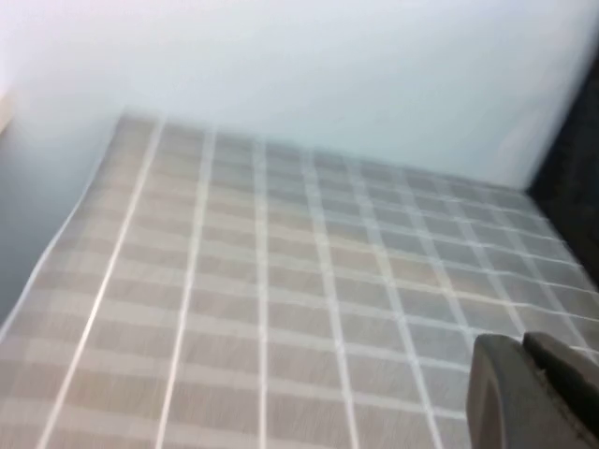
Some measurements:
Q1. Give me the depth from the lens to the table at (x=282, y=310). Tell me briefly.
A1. The table at (x=282, y=310) sits about 0.396m away.

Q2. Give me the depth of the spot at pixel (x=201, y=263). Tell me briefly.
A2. The spot at pixel (x=201, y=263) sits about 0.411m away.

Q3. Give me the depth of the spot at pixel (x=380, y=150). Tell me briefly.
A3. The spot at pixel (x=380, y=150) sits about 0.652m away.

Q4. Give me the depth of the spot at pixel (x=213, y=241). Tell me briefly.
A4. The spot at pixel (x=213, y=241) sits about 0.438m away.

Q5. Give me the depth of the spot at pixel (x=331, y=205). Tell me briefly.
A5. The spot at pixel (x=331, y=205) sits about 0.543m away.

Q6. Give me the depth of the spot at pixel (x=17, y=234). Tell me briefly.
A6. The spot at pixel (x=17, y=234) sits about 0.708m away.

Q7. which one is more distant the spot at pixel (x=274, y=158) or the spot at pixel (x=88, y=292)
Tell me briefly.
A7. The spot at pixel (x=274, y=158) is further away.

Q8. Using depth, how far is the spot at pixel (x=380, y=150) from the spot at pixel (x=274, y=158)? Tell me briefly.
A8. Best guess: 0.137m.

